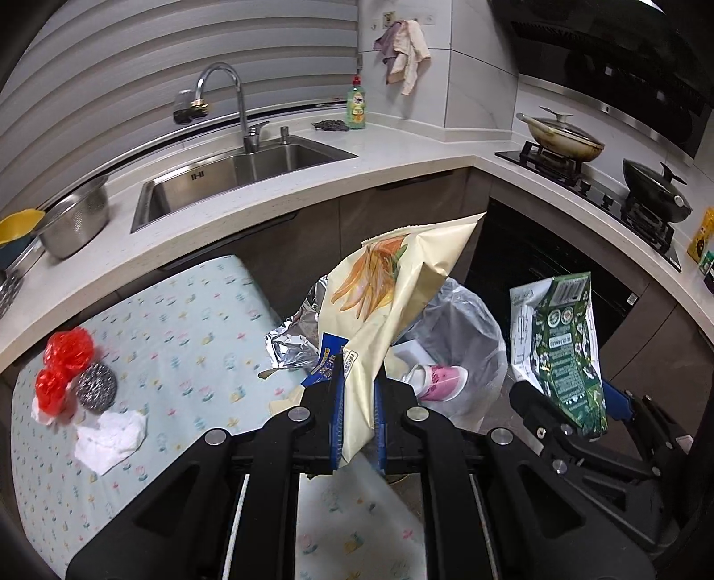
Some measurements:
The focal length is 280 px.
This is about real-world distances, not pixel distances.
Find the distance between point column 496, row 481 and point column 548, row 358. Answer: Approx. 11.7 centimeters
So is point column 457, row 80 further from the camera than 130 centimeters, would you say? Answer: No
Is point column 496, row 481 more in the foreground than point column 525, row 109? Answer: Yes
